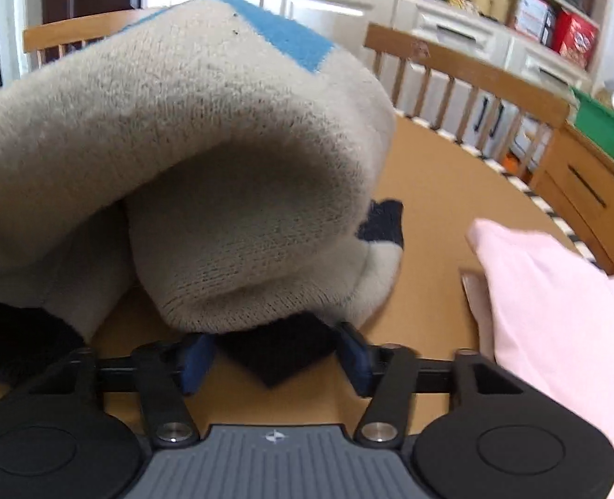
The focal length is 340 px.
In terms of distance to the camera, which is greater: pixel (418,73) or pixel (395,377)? pixel (418,73)
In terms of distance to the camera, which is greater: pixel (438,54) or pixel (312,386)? pixel (438,54)
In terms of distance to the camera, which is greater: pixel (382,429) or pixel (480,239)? pixel (480,239)
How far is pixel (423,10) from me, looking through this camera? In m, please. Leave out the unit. 0.854
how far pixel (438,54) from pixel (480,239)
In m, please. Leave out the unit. 0.579
